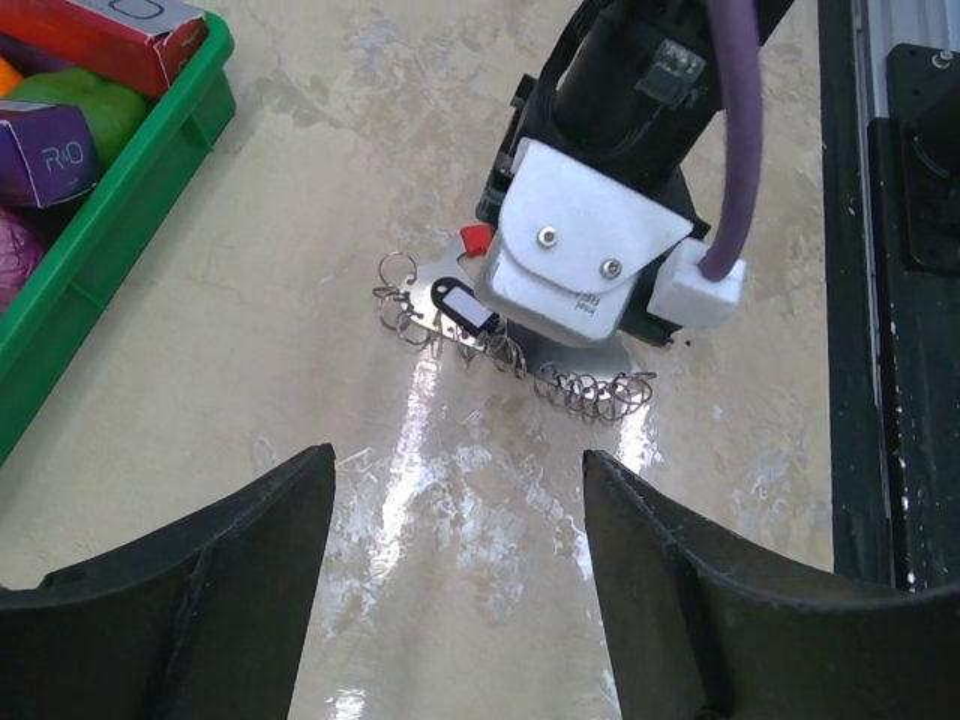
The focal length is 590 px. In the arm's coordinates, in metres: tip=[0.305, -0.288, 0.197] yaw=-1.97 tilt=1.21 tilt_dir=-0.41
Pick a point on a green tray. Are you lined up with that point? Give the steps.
Green tray: pixel (54, 311)
Spot straight below the gripper: (464, 530)
Offset right in the picture ≈ -0.219 m
Offset up in the picture ≈ 0.107 m
Picture right, in the arm's axes = (cos(yaw), sin(yaw)) = (cos(-1.97), sin(-1.97)) = (-0.389, -0.921)
Picture up, in the arm's axes = (-sin(yaw), cos(yaw)) = (0.921, -0.389)
Move = offset right * picture right + offset up * picture up = -0.219 * (-0.389, -0.921) + 0.107 * (0.921, -0.389) = (0.184, 0.160) m
Target = tip + move = (0.305, -0.288) + (0.184, 0.160) = (0.489, -0.128) m
Length of the move = sqrt(0.184^2 + 0.160^2) = 0.244 m
Lined up (within 0.02 m)? 0.244 >= 0.02, so no
